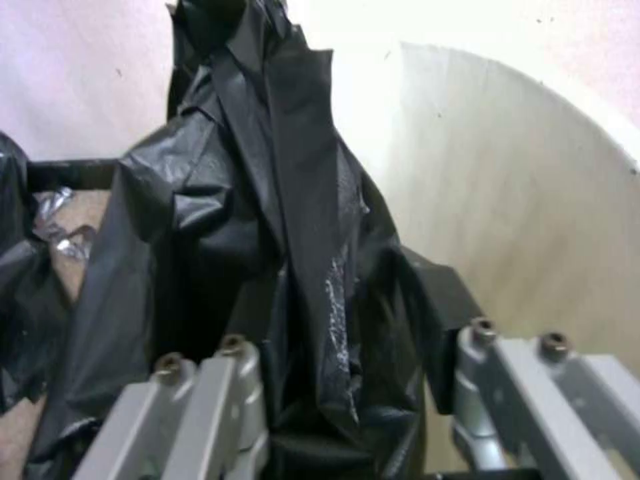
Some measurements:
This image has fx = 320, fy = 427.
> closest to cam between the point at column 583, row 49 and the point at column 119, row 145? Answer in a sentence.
Checking the point at column 583, row 49 against the point at column 119, row 145, the one with less depth is the point at column 583, row 49.
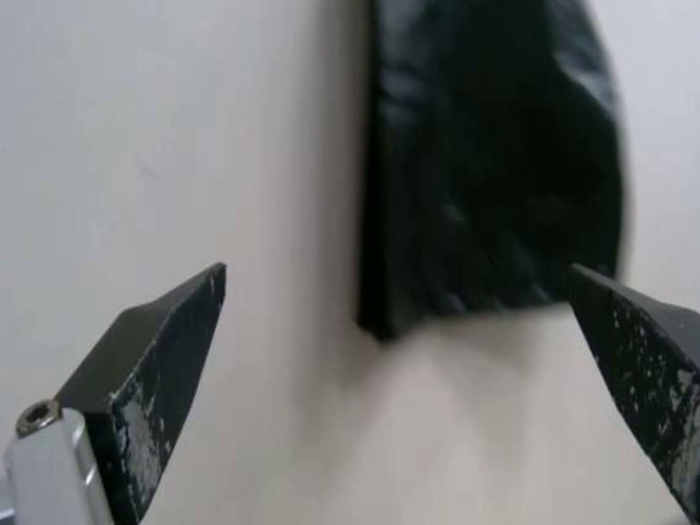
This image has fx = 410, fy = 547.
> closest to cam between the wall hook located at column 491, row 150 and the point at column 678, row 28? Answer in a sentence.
Checking the wall hook located at column 491, row 150 against the point at column 678, row 28, the one with less depth is the wall hook located at column 491, row 150.
